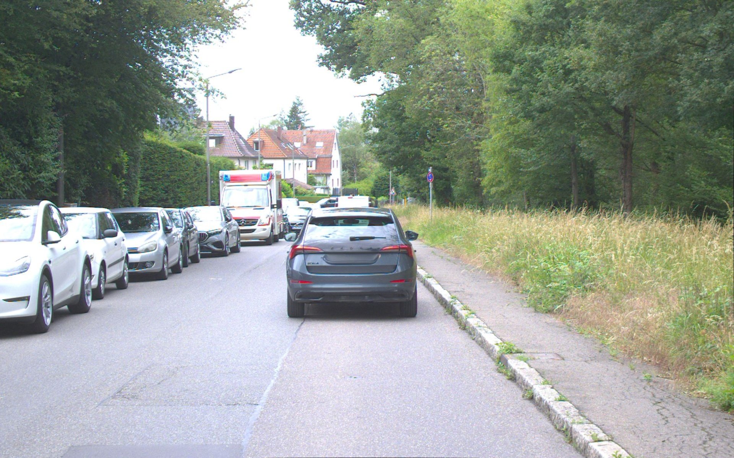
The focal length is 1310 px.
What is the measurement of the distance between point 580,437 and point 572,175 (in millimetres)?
39614

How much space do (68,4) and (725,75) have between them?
42.6 feet

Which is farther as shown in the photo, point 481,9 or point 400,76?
point 400,76

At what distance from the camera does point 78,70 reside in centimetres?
2797

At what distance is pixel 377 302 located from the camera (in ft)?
53.1

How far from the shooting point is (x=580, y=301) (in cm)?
1523

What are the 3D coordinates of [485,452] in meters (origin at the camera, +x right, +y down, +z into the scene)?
(0.75, 1.40, 8.09)

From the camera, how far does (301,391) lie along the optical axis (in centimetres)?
1066

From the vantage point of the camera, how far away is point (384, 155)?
255 ft

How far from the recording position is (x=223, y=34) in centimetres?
3253

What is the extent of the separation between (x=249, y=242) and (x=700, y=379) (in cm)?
3219

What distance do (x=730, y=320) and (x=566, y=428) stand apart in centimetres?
315

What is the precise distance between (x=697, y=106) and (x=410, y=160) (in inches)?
2230

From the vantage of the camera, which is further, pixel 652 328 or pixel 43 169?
pixel 43 169

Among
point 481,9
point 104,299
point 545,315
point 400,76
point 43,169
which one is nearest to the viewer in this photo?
point 545,315

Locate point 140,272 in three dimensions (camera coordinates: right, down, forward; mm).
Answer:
(-4070, 873, 23747)

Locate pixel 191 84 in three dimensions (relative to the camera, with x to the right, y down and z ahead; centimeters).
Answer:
(-496, -400, 3748)

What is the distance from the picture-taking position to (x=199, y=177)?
63.3 metres

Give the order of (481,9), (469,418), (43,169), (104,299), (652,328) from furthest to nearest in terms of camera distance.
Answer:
(481,9), (43,169), (104,299), (652,328), (469,418)

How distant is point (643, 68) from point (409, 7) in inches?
1734

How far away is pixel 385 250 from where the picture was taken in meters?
15.6

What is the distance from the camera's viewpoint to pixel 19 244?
51.9 ft

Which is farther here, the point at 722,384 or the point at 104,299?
the point at 104,299
